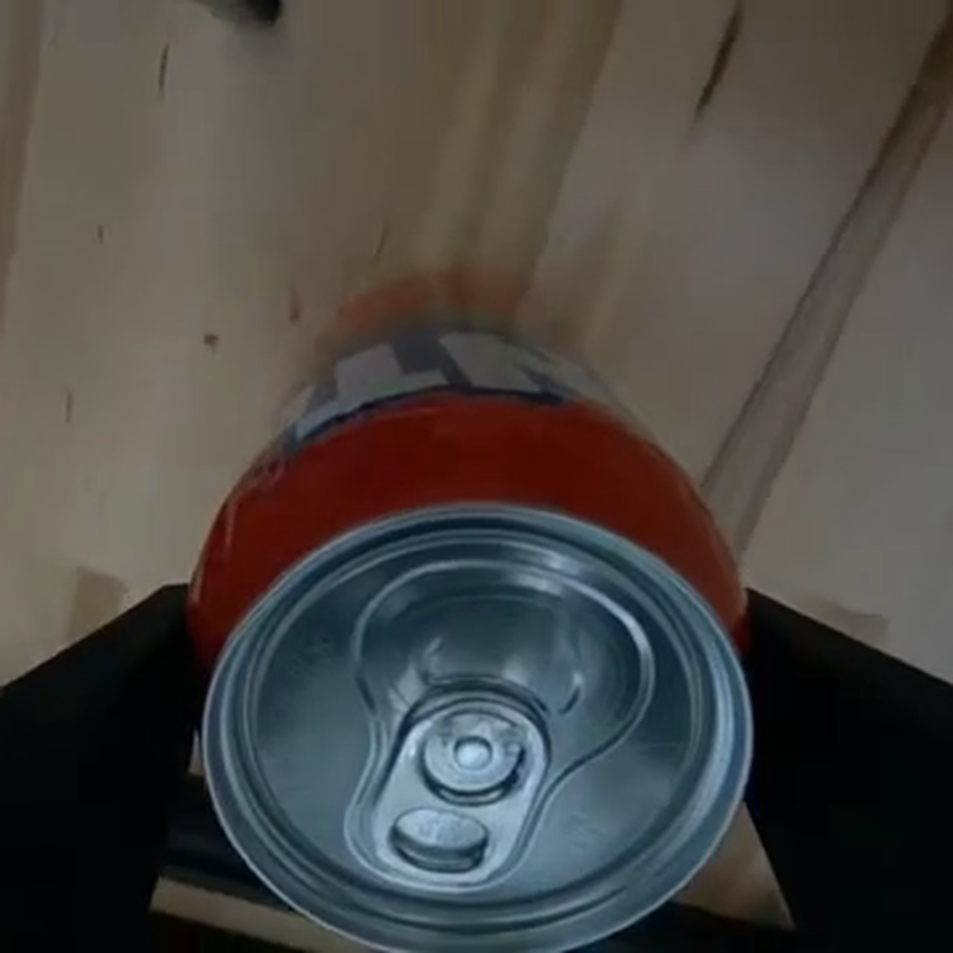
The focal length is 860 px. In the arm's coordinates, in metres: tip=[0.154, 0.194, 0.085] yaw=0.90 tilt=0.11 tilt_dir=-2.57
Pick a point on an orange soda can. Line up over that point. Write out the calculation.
Orange soda can: at (472, 573)
Where the gripper would land: (458, 633)
Offset right in the picture ≈ 0.002 m
Offset up in the picture ≈ 0.015 m
Picture right, in the arm's axes = (cos(yaw), sin(yaw)) = (cos(0.90), sin(0.90)) = (0.622, 0.783)
Picture up, in the arm's axes = (-sin(yaw), cos(yaw)) = (-0.783, 0.622)
Move = offset right × picture right + offset up × picture up = 0.002 × (0.622, 0.783) + 0.015 × (-0.783, 0.622) = (-0.011, 0.011) m
New position = tip + move = (0.154, 0.194) + (-0.011, 0.011) = (0.143, 0.205) m
Distance to move = √((-0.011)² + 0.011²) = 0.016 m
Lined up before the move (within 0.02 m)? 0.016 < 0.02, so yes
